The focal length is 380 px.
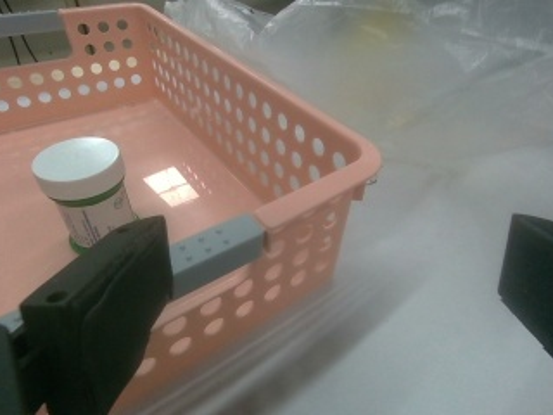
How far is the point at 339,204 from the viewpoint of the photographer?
0.155 meters

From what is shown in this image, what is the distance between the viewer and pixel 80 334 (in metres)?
0.058

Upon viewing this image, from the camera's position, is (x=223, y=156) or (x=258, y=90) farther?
(x=223, y=156)

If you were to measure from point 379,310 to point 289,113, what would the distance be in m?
0.114

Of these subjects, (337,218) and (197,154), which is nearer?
(337,218)

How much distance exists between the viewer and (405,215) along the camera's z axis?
250 mm

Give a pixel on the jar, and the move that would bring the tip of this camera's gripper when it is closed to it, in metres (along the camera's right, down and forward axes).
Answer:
[83,185], offset (-0.108, -0.018, 0.072)

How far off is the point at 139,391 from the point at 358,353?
0.099 meters

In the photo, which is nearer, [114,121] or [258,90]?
[258,90]

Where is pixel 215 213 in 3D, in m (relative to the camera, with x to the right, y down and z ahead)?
(-0.039, 0.004, 0.248)

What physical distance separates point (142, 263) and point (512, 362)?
0.185m

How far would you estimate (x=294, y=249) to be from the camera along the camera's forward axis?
0.155 m

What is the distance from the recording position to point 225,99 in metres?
0.246

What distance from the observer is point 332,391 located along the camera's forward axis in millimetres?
167

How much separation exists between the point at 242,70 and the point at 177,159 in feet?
0.337

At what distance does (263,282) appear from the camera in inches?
6.15

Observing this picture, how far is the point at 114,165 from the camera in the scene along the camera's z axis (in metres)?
0.194

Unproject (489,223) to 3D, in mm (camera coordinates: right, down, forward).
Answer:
(144, 11, 244)
